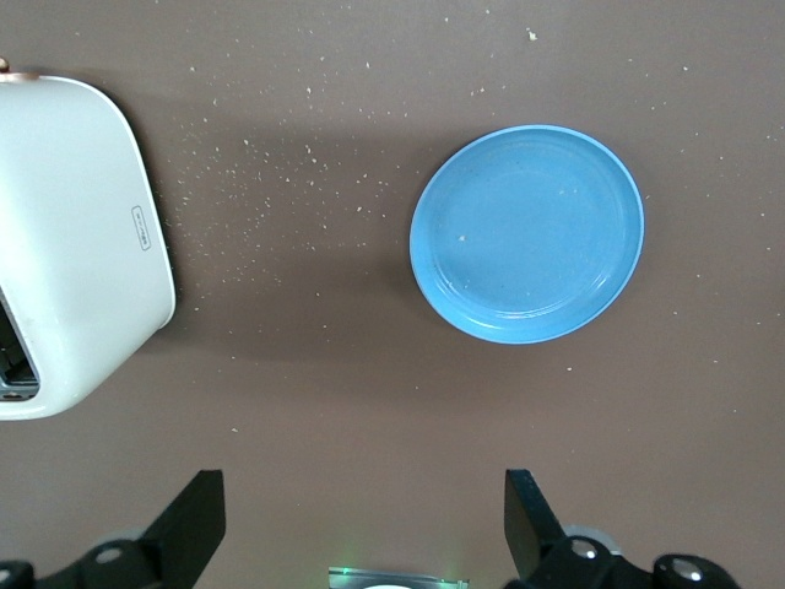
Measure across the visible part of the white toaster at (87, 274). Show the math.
Real span ≈ 24.0 cm
Edges: (87, 85), (87, 394)
Apparent span = 394 - 85 = 309 px
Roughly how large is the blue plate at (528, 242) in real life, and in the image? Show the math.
Real span ≈ 19.6 cm
Edges: (444, 317), (610, 151)
Apparent span = sqrt((610 - 444)^2 + (317 - 151)^2) = 235 px
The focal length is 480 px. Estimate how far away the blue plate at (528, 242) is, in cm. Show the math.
Depth = focal length * real span / apparent span = 480 * 19.6 / 235 = 40.0 cm
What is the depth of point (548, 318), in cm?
44.9
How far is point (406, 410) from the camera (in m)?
0.525
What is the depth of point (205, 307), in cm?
47.9
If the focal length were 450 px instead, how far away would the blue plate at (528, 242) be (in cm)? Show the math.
Depth = focal length * real span / apparent span = 450 * 19.6 / 235 = 37.5 cm
